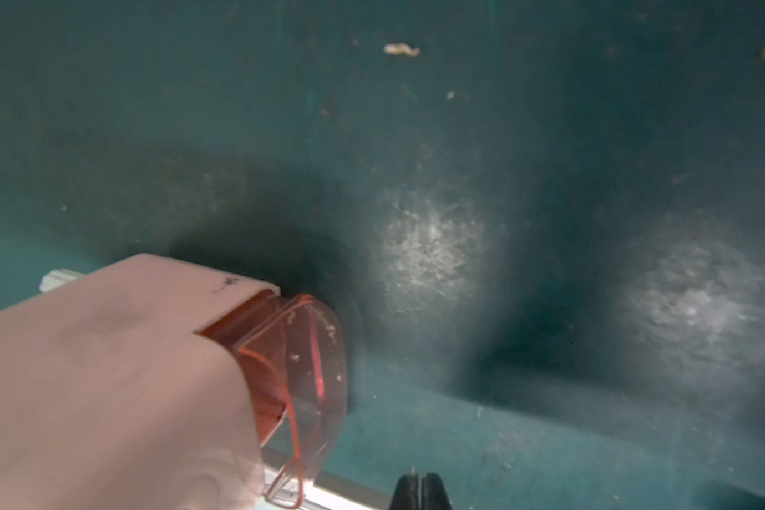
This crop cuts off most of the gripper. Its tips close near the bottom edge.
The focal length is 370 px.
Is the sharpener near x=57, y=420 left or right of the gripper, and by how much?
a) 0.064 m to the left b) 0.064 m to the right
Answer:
a
